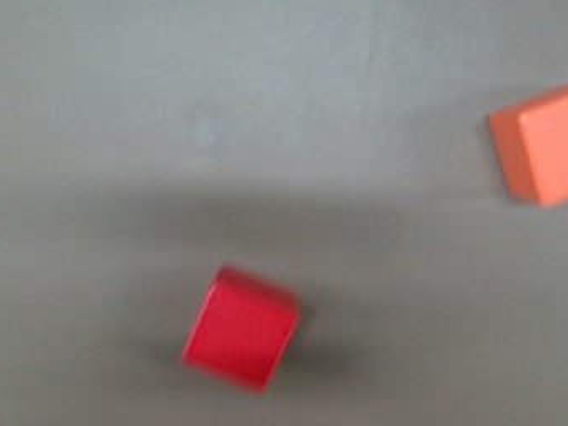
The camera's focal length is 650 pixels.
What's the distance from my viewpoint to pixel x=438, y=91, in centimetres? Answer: 36.1 centimetres
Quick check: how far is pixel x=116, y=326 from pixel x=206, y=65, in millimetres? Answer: 159 millimetres
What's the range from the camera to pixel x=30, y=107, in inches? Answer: 14.1 inches
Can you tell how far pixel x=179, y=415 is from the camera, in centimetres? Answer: 38.9 centimetres
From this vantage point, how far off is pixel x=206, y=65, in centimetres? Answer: 35.6 centimetres
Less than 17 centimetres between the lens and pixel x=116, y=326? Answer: No
